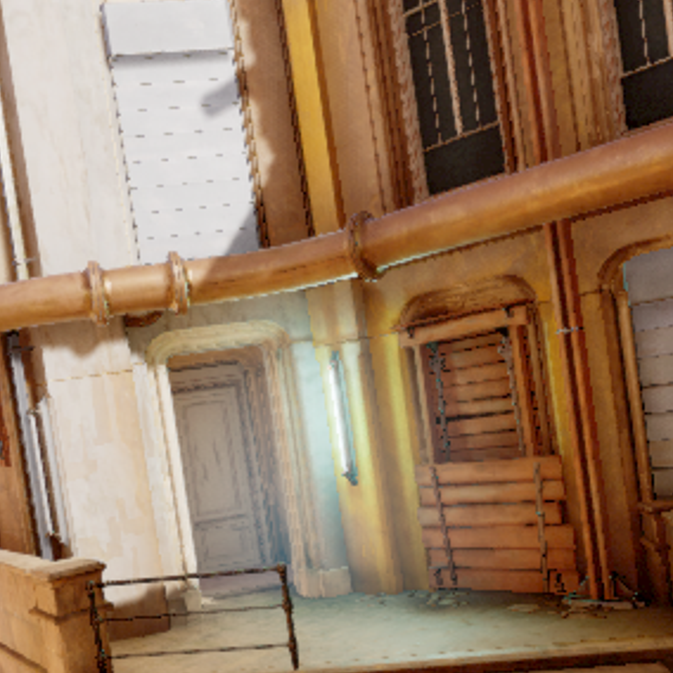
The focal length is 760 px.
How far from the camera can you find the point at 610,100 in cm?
832

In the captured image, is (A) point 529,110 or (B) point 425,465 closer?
(A) point 529,110

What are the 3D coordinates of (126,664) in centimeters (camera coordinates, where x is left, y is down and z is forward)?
(221, 346, 740)

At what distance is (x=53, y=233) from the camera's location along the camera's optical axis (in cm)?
887

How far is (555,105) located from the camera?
8350 millimetres

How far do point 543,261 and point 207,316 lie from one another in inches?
153

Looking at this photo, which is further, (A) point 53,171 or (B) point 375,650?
(A) point 53,171

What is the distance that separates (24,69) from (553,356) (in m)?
6.81

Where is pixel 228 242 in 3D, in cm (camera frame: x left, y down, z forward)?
(138, -111, 956)

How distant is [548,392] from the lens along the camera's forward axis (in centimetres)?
836

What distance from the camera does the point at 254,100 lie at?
987 centimetres

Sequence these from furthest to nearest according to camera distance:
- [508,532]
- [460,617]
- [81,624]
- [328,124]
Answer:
[328,124] > [508,532] > [460,617] > [81,624]

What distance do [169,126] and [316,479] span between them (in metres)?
4.70

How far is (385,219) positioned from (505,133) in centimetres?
172

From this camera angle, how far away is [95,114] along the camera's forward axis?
30.5 ft

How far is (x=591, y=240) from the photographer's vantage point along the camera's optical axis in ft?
26.5

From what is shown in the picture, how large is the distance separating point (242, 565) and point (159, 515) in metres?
3.23

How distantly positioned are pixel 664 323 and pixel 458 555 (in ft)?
10.8

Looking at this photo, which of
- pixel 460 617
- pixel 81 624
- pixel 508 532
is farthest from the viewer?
pixel 508 532

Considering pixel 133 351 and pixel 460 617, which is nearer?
pixel 460 617

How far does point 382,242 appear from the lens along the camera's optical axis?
8091 mm

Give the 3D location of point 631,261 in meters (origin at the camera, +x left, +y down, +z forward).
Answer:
(-2.85, -0.67, 8.00)

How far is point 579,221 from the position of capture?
813cm
